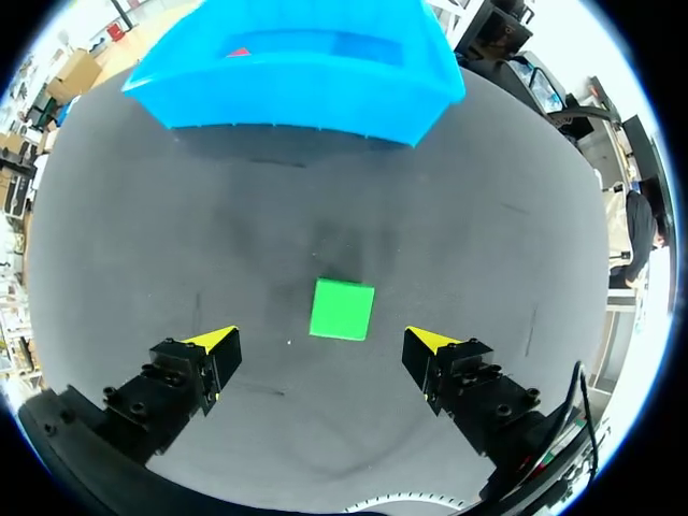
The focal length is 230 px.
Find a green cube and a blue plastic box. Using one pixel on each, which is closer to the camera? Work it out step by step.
Green cube: at (342, 305), depth ≈ 11.0 cm
Blue plastic box: at (361, 67), depth ≈ 8.2 cm
Compare the depths: 8.2 < 11.0
Closer to the camera: blue plastic box
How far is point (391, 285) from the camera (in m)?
0.140
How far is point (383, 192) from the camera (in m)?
0.145
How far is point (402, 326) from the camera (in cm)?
13.8
